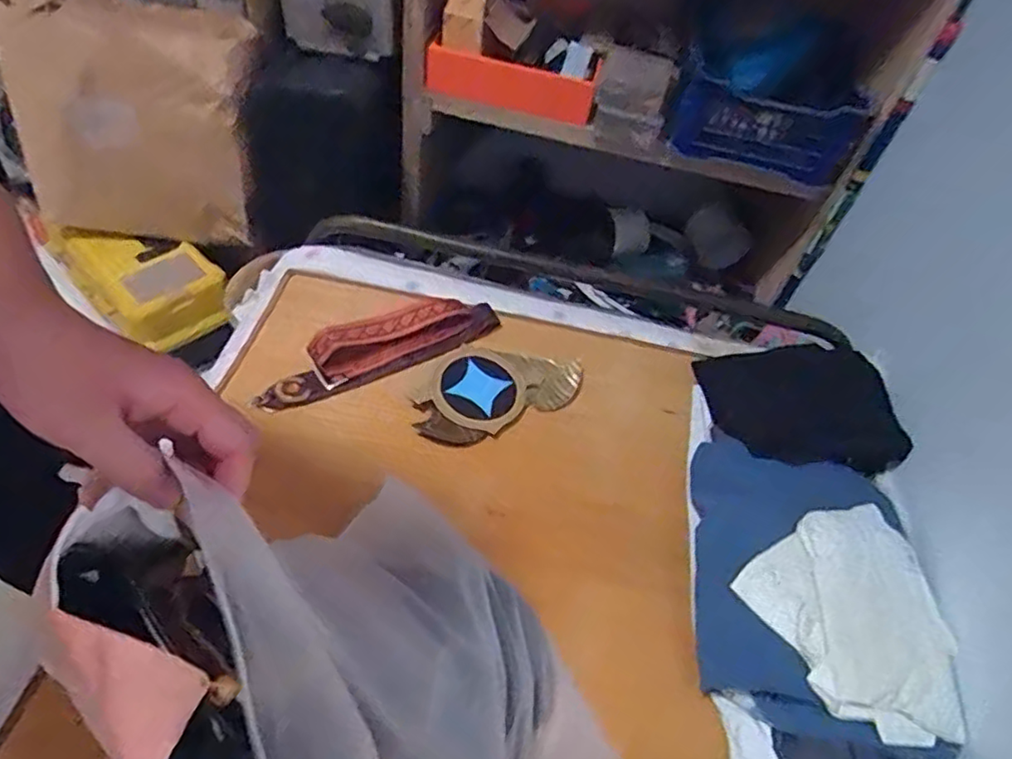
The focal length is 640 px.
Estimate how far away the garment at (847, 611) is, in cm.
59.4
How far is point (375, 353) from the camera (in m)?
0.752
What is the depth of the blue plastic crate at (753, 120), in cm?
102.1
